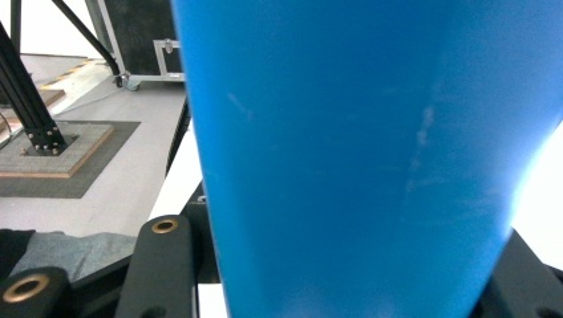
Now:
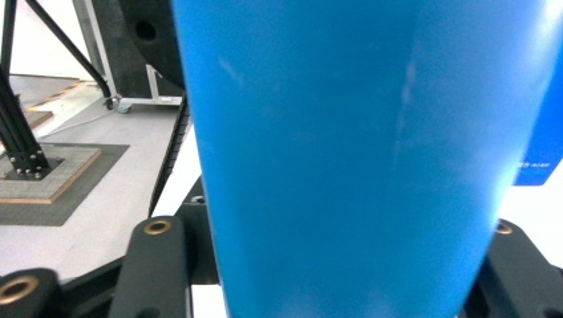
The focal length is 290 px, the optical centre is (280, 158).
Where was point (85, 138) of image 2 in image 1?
[97, 115]
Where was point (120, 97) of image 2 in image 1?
[129, 74]
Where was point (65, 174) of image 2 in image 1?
[81, 150]
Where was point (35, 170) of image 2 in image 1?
[52, 146]
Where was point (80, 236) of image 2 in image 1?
[98, 208]
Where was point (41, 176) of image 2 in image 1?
[58, 152]
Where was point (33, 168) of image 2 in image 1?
[50, 145]
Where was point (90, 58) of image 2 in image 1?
[98, 36]
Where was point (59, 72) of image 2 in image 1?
[67, 50]
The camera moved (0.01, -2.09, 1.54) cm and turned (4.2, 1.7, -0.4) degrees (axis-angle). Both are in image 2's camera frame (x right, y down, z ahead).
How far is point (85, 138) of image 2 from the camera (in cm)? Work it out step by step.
Same point in image 1: (97, 115)
Lens distortion: small
Without the rotation = (97, 115) rotated by (-4.2, -1.7, 0.4) degrees = (87, 135)
Parallax in y = 135 - 138 = -3 px, too small to triangulate
Depth ≈ 169.3 cm
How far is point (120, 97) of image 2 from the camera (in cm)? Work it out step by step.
Same point in image 1: (129, 74)
Lens distortion: small
Without the rotation = (129, 74) rotated by (-4.2, -1.7, 0.4) degrees = (121, 94)
Parallax in y = 94 - 97 = -3 px, too small to triangulate
Depth ≈ 188.5 cm
